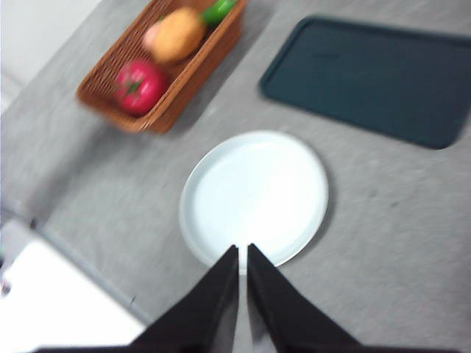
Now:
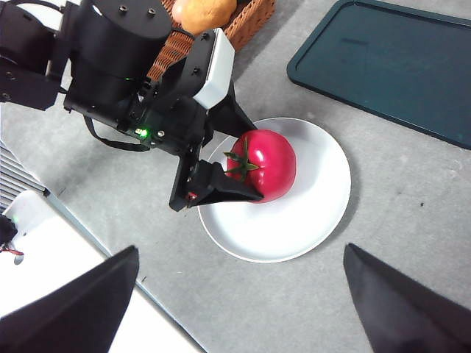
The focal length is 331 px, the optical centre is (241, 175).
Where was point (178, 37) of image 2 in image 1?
[154, 62]
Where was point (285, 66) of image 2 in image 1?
[256, 83]
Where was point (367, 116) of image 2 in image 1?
[337, 125]
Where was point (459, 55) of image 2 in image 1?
[417, 62]
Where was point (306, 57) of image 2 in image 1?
[277, 74]
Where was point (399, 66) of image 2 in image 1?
[363, 77]
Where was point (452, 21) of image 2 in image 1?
[409, 32]
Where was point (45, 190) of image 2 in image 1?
[32, 221]
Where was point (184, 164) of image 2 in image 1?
moved
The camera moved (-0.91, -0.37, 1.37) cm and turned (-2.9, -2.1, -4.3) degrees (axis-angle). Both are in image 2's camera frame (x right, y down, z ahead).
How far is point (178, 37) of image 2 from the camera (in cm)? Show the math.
Same point in image 1: (154, 62)
Lens distortion: small
With the camera's turn undone = (154, 62) rotated by (2.9, 2.1, 4.3) degrees = (175, 38)
Shift in x = 175 - 178 = -3 px, too small to triangulate
Depth by eye ≈ 57.6 cm
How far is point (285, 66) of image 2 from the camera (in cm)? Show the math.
Same point in image 1: (256, 83)
Lens distortion: small
With the camera's turn undone = (256, 83) rotated by (2.9, 2.1, 4.3) degrees = (276, 66)
Shift in x = 276 - 285 = -9 px, too small to triangulate
Depth by eye ≈ 48.5 cm
